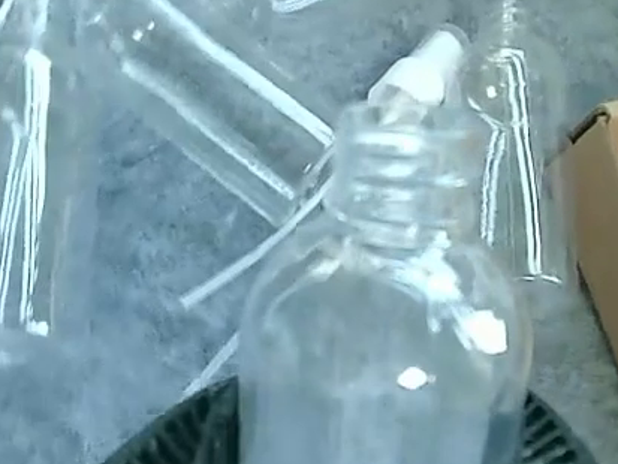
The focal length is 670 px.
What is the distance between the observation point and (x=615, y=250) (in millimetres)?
220

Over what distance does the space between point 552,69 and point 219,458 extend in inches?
8.52

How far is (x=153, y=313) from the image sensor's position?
21.3cm

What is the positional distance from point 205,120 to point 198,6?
0.162ft

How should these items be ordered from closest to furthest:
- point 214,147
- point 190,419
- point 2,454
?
point 190,419 < point 2,454 < point 214,147

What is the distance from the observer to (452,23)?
0.278m

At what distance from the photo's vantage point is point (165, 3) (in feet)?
0.855

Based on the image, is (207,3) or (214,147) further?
(207,3)

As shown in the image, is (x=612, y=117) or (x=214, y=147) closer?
(x=612, y=117)

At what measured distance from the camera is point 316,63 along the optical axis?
0.260 m

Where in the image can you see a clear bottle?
(380, 300)

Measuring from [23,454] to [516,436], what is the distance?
0.146 m

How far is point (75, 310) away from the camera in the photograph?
21.0 cm

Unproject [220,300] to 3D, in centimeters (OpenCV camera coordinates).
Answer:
(-2.9, 2.2, 21.8)

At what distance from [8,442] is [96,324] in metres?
0.041

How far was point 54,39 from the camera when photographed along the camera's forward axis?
24.7cm

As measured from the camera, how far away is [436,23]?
0.276 m

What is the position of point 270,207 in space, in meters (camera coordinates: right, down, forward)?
(-0.013, -0.008, 0.233)
